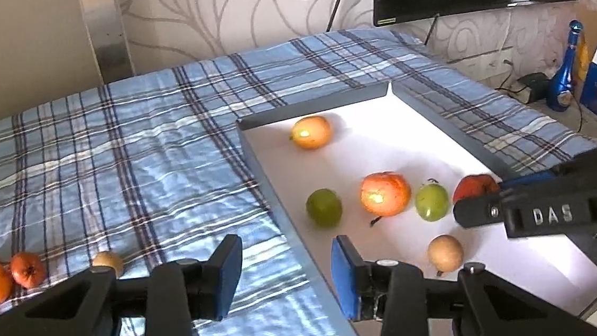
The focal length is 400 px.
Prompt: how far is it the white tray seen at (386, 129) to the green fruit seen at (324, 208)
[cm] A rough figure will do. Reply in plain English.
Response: The estimated distance from the green fruit seen at (324, 208) to the white tray seen at (386, 129) is 15 cm.

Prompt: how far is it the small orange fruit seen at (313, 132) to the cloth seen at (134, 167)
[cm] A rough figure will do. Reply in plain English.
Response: The estimated distance from the cloth seen at (134, 167) to the small orange fruit seen at (313, 132) is 19 cm.

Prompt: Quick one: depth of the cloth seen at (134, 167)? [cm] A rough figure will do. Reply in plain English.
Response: From the viewpoint of this photo, the cloth seen at (134, 167) is 39 cm away.

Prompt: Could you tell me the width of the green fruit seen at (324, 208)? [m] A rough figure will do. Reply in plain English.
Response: To fit around the green fruit seen at (324, 208), the fingers should spread 0.03 m.

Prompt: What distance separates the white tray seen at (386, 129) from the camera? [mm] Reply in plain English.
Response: The distance between the lens and the white tray seen at (386, 129) is 399 mm.

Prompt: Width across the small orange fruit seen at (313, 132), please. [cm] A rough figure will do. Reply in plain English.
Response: Width-wise, the small orange fruit seen at (313, 132) comes in at 4 cm.

